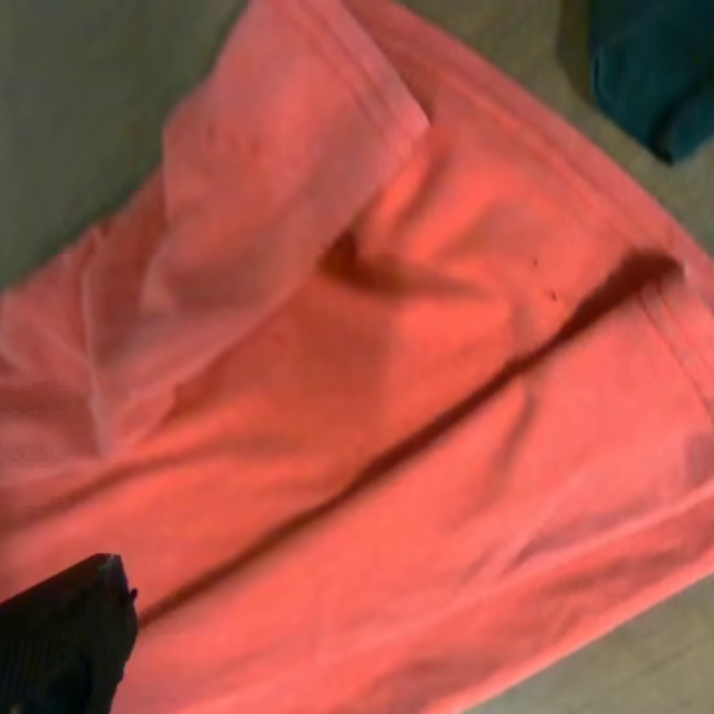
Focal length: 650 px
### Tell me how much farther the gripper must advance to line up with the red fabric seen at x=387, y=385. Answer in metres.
0.137m

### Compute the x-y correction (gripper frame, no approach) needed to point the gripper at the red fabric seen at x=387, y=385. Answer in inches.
Left: 0.7in and down: 1.4in

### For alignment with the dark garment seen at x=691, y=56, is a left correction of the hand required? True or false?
False

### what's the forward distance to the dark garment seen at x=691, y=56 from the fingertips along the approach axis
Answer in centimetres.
13.8cm

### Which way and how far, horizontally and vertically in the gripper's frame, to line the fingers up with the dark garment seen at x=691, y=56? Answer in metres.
Right: 0.076m and up: 0.073m

